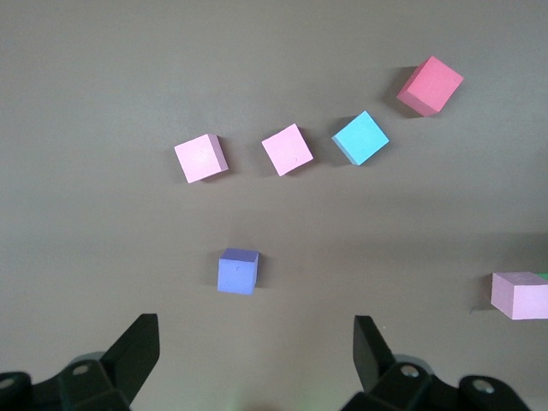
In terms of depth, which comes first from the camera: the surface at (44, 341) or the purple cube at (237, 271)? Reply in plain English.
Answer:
Weighing the surface at (44, 341) against the purple cube at (237, 271) for camera distance, the nearer is the purple cube at (237, 271).
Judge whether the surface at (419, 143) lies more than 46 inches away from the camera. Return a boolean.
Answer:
False
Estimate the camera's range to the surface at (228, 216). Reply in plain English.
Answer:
Relative to the camera, the surface at (228, 216) sits at a depth of 23.9 inches.
